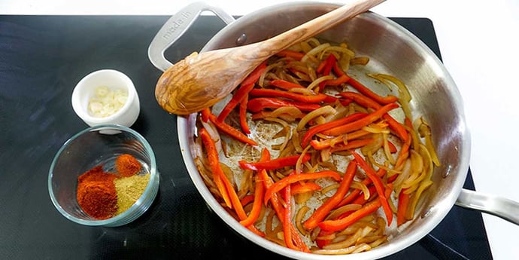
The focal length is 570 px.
How much jaw opening does the sliced red bell pepper @ (278, 203) require?

I'd estimate 9 mm.

The clear glass bowl @ (93, 157): how wide?

That'd be about 110 mm.

How long does the sliced red bell pepper @ (278, 203) measure from end to end?

My estimate is 105 mm.

Would you mind estimating how wide the sliced garlic is?

The sliced garlic: about 44 mm.

the depth at the clear glass bowl @ (93, 157)?

585 mm, roughly.

Quick question, how long is the ground spice @ (111, 188)?

I'd put the ground spice @ (111, 188) at 73 mm.

Tell me the width of the sauteed vegetable in the real world.

245 mm or so.

To grasp the small white ceramic bowl @ (113, 85), what opening width is needed?

Probably around 70 mm.

